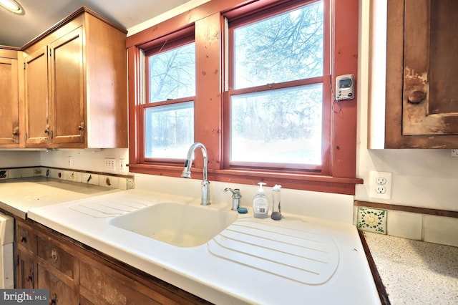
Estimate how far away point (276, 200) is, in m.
0.876
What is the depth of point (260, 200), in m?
0.871
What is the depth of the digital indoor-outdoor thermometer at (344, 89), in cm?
81.8
